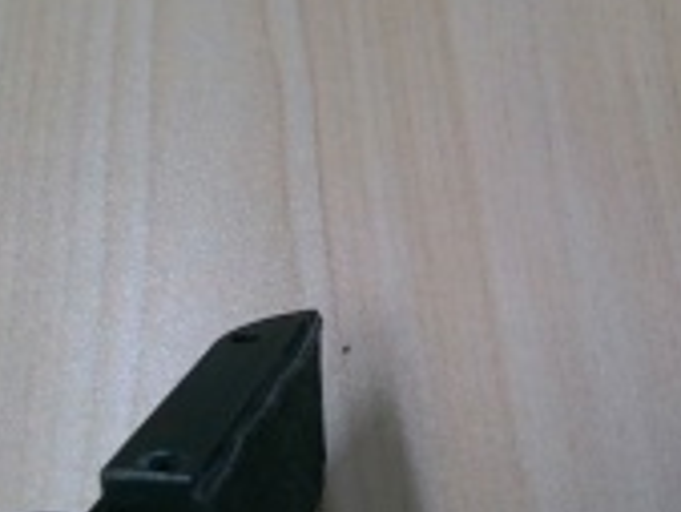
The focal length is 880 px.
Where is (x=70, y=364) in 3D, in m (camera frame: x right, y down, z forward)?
(-0.034, 0.014, 0.119)

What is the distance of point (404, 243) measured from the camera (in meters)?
0.121

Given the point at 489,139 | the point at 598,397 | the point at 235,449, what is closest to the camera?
the point at 235,449

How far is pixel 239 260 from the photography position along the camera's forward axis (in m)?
0.123

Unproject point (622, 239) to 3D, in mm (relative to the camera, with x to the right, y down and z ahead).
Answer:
(39, -2, 117)

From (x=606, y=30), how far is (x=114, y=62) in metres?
0.076

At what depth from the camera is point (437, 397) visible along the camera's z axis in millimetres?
110

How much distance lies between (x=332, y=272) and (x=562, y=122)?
0.134 ft

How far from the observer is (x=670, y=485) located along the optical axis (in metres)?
0.100

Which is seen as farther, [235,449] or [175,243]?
[175,243]

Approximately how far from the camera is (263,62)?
0.459ft

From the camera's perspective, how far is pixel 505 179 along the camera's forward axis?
0.124m

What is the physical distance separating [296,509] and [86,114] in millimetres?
80

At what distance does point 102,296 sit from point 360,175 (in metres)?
0.038

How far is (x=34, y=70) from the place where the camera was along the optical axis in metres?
0.144

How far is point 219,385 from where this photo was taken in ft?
0.250

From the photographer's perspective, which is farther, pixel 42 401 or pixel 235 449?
pixel 42 401

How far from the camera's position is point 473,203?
0.123 meters

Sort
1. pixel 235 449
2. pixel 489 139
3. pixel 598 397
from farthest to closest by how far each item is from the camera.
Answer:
pixel 489 139 → pixel 598 397 → pixel 235 449

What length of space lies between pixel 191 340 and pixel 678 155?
2.86 inches

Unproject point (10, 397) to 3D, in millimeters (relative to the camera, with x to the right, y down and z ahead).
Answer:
(-41, 18, 118)

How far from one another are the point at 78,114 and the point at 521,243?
0.225 feet

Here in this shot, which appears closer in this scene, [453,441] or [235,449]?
[235,449]
